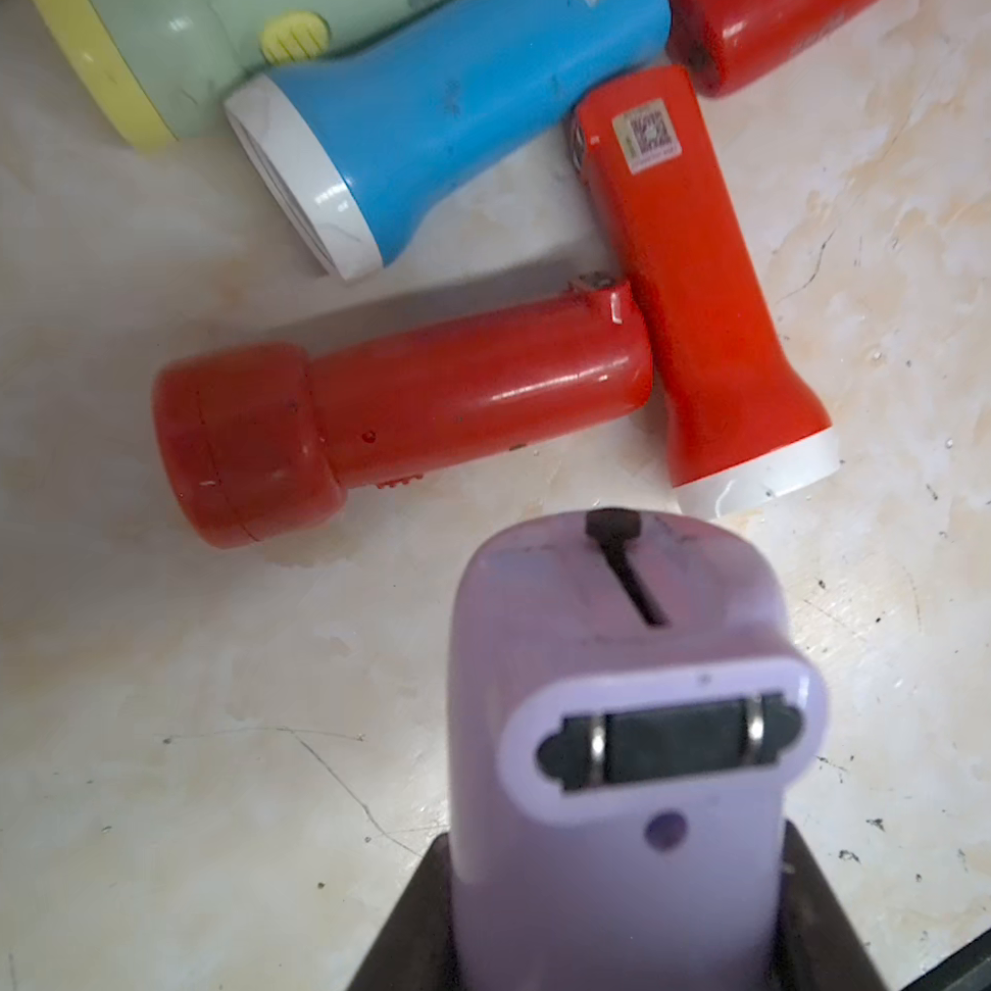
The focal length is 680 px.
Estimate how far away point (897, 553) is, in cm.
23.7
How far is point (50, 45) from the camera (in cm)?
18.4
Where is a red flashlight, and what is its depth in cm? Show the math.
Position in the image: (281, 430)
Edge pixels: (164, 466), (646, 334)
Size in pixels = √((646 - 164)² + (466 - 334)²) = 500 px
Physical size ≈ 12.0 cm
Distance from the camera = focal length × physical size / size in pixels = 680 × 12.0 / 500 = 16.3 cm
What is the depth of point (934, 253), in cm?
23.7
